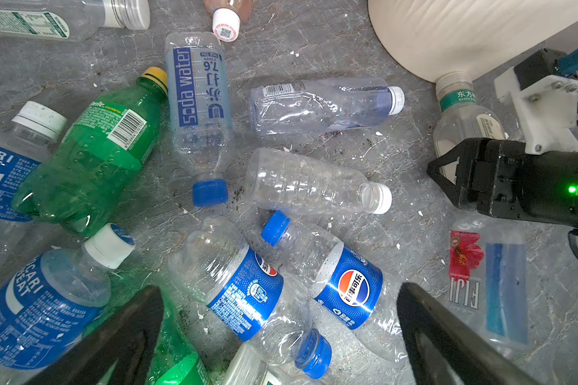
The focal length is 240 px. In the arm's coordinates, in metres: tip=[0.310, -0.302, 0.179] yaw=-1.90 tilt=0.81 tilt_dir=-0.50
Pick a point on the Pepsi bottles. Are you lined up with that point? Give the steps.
Pepsi bottles: at (348, 287)
Spot straight below the gripper: (255, 275)
Gap right in the image ≈ 0.079 m
Gap up in the image ≈ -0.010 m
Image right, in the arm's axes = (cos(yaw), sin(yaw)) = (cos(-1.90), sin(-1.90)) = (-0.323, -0.946)
Image up, in the arm's axes = (-sin(yaw), cos(yaw)) = (0.946, -0.323)
Move = gap right * image right + gap up * image up = 0.079 * (-0.323, -0.946) + (-0.010) * (0.946, -0.323) = (-0.035, -0.072) m
Goal = tip + move = (0.310, -0.302) + (-0.035, -0.072) = (0.275, -0.374) m
Length of the move = sqrt((-0.035)^2 + (-0.072)^2) = 0.080 m
Lined up (within 0.02 m)? 0.080 >= 0.02, so no
